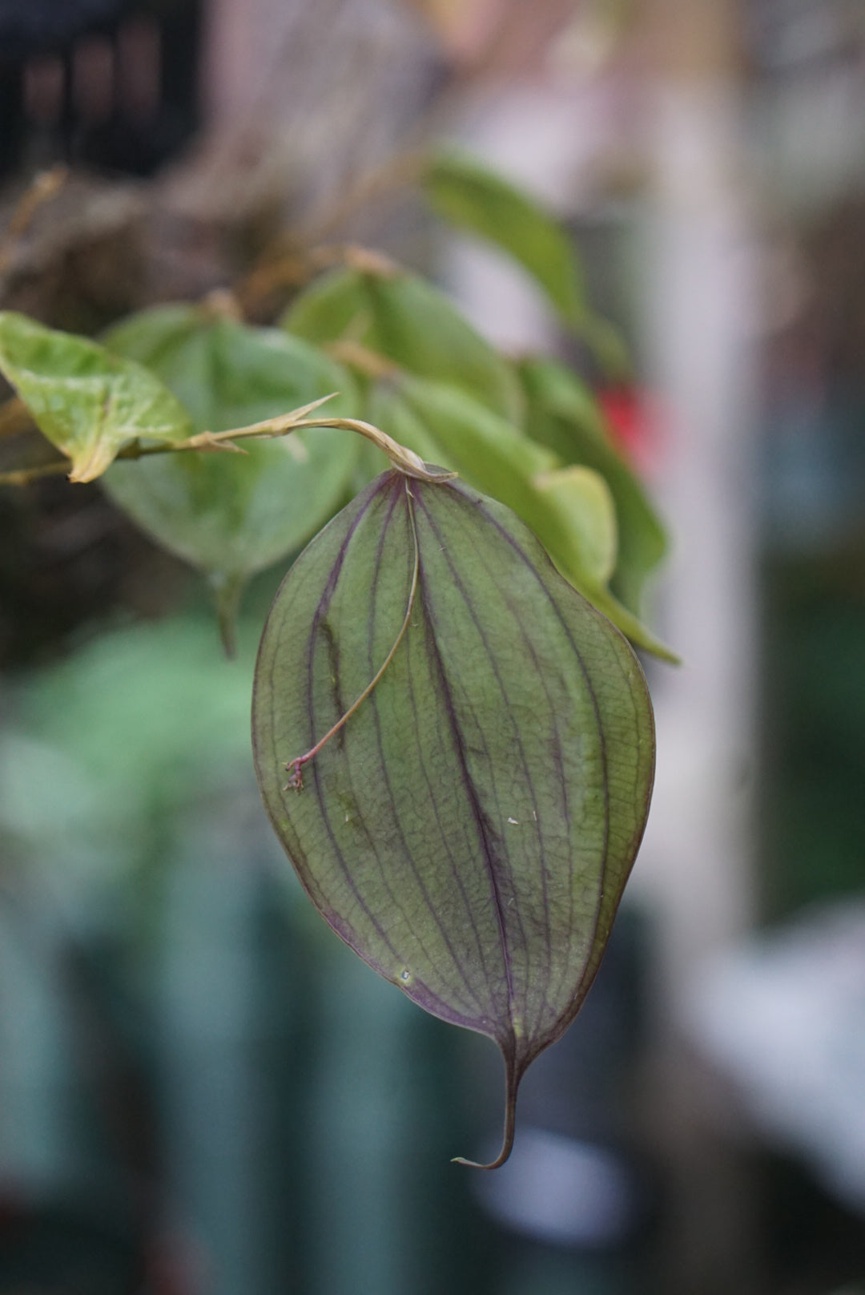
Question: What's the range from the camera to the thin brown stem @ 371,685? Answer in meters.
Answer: About 0.139 m.

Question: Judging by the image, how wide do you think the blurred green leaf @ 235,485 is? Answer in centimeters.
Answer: 2.7 cm or so.

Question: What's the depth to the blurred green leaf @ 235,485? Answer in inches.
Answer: About 7.2 in.

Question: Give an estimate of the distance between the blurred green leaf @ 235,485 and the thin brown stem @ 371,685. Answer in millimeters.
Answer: About 52 mm, straight-line.

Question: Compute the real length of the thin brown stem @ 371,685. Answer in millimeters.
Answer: It measures roughly 28 mm.

